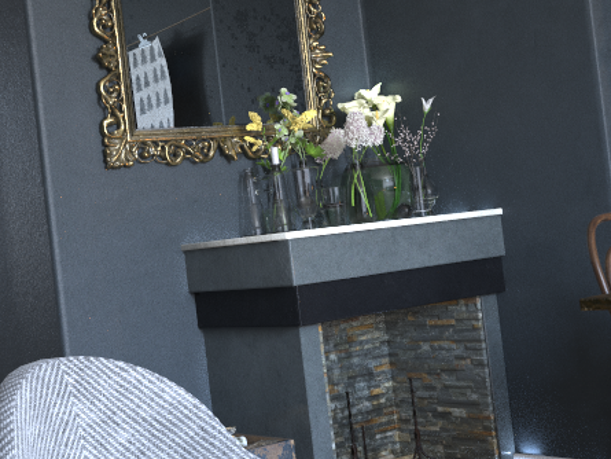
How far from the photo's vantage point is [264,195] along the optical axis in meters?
4.57

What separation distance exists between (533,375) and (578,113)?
95 cm

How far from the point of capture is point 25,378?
1.77m

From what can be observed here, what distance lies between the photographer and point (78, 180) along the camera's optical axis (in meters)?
4.07

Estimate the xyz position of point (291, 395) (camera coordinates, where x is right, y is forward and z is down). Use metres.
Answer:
(-0.05, 3.98, 0.54)

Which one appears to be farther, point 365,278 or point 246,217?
point 246,217

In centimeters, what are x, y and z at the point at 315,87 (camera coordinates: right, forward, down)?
(4, 472, -55)

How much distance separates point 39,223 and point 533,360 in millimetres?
1813

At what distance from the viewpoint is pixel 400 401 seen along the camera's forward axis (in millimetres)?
4810

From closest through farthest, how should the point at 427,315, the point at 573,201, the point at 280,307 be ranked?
the point at 280,307 → the point at 573,201 → the point at 427,315

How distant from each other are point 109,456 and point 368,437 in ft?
9.70

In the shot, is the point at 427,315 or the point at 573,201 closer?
the point at 573,201

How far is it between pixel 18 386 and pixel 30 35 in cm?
247

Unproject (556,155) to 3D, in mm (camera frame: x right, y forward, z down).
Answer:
(862, 4254, -254)

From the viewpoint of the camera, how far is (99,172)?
413 cm

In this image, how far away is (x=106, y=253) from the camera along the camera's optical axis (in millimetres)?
4120

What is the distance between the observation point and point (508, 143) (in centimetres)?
441

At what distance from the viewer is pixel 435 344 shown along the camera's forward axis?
463 centimetres

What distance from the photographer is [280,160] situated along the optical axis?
15.2 ft

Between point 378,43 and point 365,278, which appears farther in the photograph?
point 378,43

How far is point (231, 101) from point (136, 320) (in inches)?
35.4

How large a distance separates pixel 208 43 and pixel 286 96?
36 cm

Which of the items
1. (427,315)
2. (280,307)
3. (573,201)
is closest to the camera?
(280,307)
